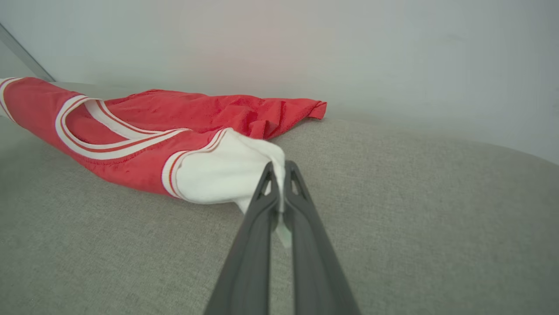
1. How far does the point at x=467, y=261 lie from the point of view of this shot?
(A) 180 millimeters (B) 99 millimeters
(A)
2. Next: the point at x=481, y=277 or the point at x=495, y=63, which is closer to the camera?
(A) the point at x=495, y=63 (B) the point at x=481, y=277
(B)
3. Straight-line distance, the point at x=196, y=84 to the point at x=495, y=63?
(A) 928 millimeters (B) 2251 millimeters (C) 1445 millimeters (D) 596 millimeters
(D)
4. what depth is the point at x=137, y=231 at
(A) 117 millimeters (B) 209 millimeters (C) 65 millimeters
(B)
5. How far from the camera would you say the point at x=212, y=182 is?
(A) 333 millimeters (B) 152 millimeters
(B)
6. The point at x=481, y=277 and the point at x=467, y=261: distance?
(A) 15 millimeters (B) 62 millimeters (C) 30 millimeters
(A)
